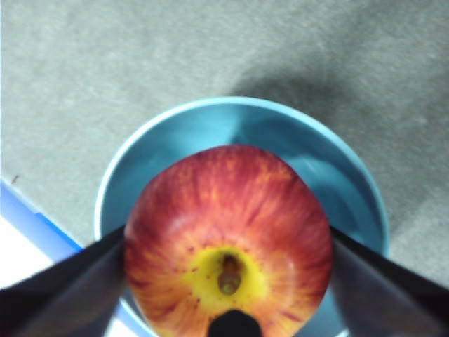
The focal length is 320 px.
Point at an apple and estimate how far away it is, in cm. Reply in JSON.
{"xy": [228, 232], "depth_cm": 8.7}
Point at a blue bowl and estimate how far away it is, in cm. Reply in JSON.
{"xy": [201, 124], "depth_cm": 15.0}
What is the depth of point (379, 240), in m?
0.121
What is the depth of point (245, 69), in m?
0.171
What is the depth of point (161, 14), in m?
0.172
